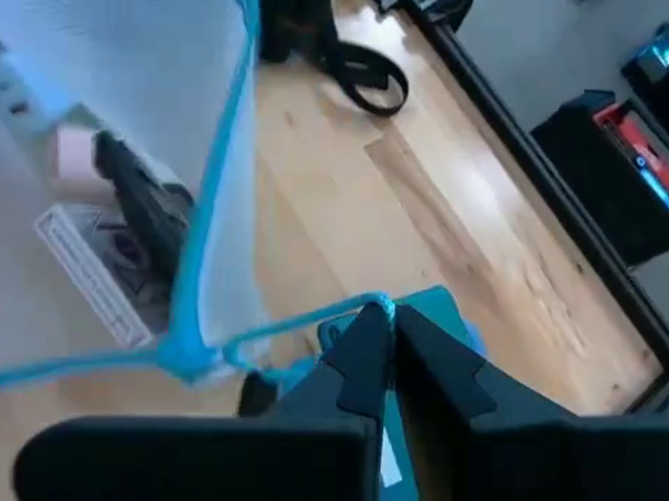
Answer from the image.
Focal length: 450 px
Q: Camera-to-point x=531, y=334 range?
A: 411 millimeters
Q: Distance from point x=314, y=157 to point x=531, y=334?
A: 261 millimeters
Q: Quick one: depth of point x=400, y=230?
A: 416 millimeters
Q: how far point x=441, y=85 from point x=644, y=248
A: 1198 millimeters
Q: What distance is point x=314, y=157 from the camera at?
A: 421 millimeters
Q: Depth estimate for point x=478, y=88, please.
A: 486 millimeters
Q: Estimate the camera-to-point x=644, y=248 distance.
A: 1333 millimeters
